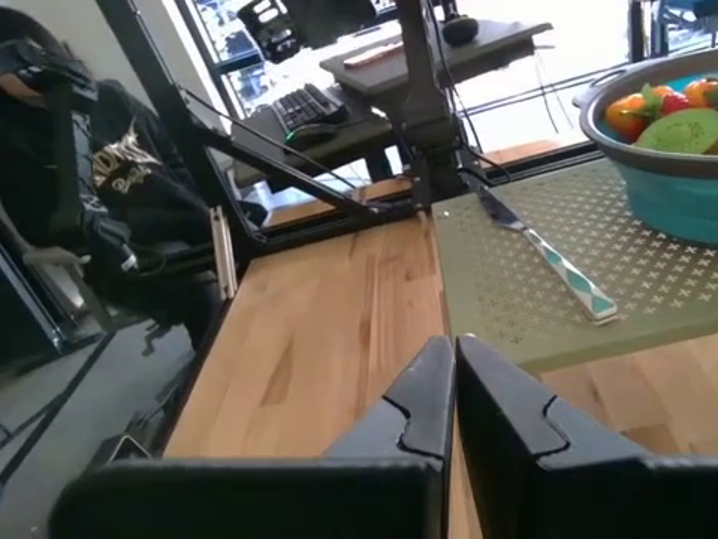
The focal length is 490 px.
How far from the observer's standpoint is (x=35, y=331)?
8.776 ft

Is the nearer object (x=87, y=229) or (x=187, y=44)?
(x=87, y=229)

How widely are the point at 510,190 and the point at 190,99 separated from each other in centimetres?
51.2

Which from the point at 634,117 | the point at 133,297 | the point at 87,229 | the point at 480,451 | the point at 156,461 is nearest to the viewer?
the point at 156,461

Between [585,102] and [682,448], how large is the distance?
27.0cm

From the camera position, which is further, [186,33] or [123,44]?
[186,33]

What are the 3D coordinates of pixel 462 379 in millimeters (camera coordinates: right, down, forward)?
(19, 20, 88)

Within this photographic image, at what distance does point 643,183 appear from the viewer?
0.932 ft

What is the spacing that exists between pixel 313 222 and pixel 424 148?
0.245 meters

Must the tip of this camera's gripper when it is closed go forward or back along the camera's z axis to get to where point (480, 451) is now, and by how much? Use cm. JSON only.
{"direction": "back", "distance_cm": 2.8}

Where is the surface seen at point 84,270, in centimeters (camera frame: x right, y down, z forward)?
(-48.3, 0.1, 91.6)

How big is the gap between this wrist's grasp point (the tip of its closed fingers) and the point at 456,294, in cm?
23.6

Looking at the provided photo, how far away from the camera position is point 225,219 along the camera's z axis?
808mm

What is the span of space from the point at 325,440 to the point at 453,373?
414mm

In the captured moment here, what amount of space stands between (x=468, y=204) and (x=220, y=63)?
141.79 inches

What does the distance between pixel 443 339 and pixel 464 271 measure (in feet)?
0.869

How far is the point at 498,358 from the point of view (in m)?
0.089

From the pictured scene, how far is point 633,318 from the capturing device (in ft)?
0.865

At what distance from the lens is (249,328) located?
68.3 cm

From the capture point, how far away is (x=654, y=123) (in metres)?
0.282

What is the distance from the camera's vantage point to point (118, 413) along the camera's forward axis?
2.019 m

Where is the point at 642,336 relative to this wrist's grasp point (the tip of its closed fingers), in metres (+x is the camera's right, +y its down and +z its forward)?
(0.134, 0.018, 0.145)

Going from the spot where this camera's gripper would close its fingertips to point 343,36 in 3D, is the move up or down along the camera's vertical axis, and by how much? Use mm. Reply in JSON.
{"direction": "up", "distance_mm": 217}

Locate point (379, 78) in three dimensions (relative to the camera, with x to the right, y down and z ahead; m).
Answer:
(0.049, -0.432, 1.100)

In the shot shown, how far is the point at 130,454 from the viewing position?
19.51 inches

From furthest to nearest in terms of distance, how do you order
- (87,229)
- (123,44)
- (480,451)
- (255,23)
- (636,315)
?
(87,229), (123,44), (255,23), (636,315), (480,451)
